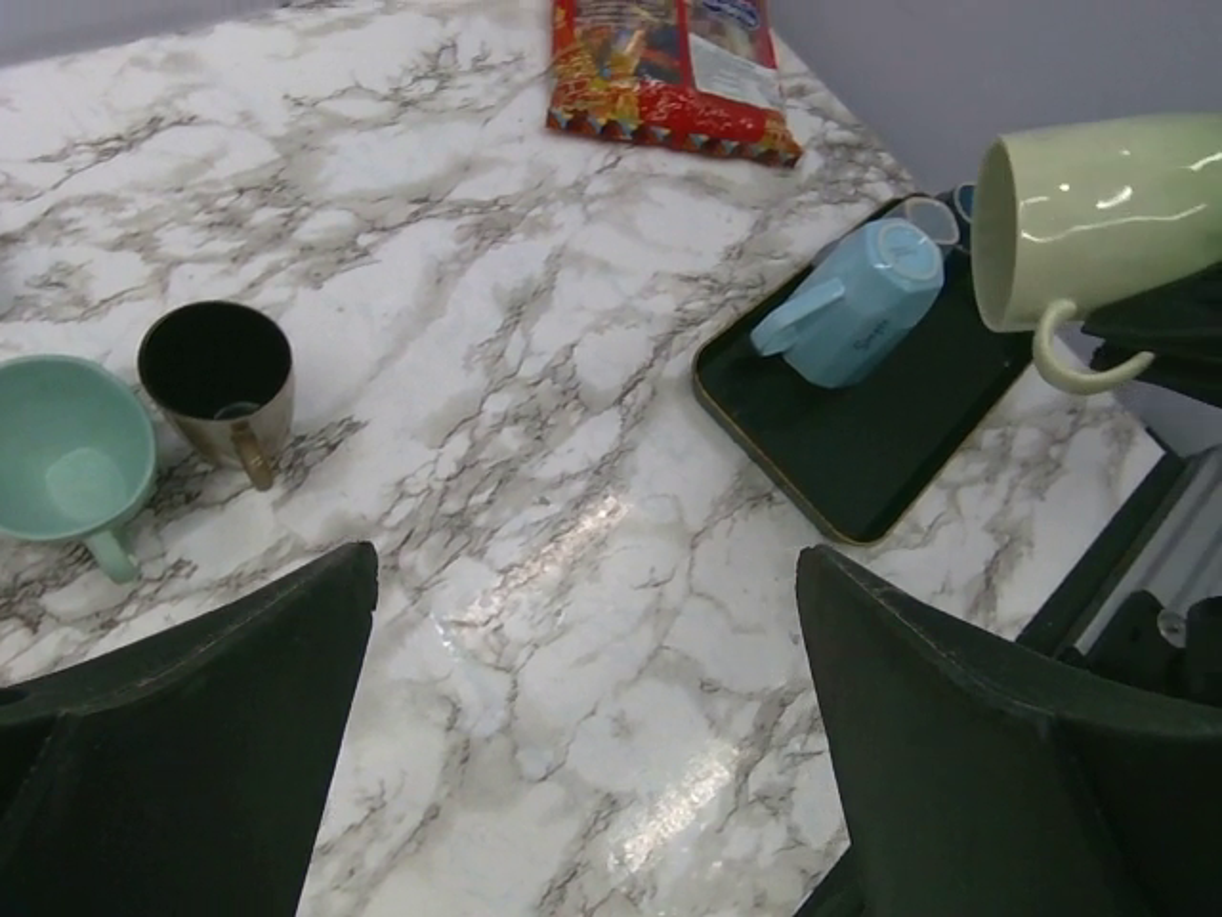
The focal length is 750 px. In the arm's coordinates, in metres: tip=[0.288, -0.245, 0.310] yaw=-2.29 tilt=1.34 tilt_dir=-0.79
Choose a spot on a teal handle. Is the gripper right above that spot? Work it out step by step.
Teal handle: pixel (107, 549)
Spot straight below the gripper: (449, 733)
Error right in the picture ~ -0.166 m
Error up in the picture ~ 0.068 m
Picture right, in the arm's axes = (cos(yaw), sin(yaw)) = (cos(-2.29), sin(-2.29)) = (-0.659, -0.752)
Picture up, in the arm's axes = (-sin(yaw), cos(yaw)) = (0.752, -0.659)
Move = error right * picture right + error up * picture up = -0.166 * (-0.659, -0.752) + 0.068 * (0.752, -0.659) = (0.161, 0.080) m
Goal = tip + move = (0.288, -0.245) + (0.161, 0.080) = (0.449, -0.165) m
Length of the move = sqrt(0.161**2 + 0.080**2) = 0.180 m
Lined up (within 0.02 m)? 0.180 >= 0.02, so no
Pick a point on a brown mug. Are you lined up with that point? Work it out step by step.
Brown mug: pixel (214, 362)
Spot straight below the gripper: (449, 733)
Error right in the picture ~ -0.144 m
Error up in the picture ~ 0.175 m
Picture right, in the arm's axes = (cos(yaw), sin(yaw)) = (cos(-2.29), sin(-2.29)) = (-0.659, -0.752)
Picture up, in the arm's axes = (-sin(yaw), cos(yaw)) = (0.752, -0.659)
Move = error right * picture right + error up * picture up = -0.144 * (-0.659, -0.752) + 0.175 * (0.752, -0.659) = (0.226, -0.007) m
Goal = tip + move = (0.288, -0.245) + (0.226, -0.007) = (0.514, -0.252) m
Length of the move = sqrt(0.226**2 + (-0.007)**2) = 0.226 m
Lined up (within 0.02 m)? 0.226 >= 0.02, so no
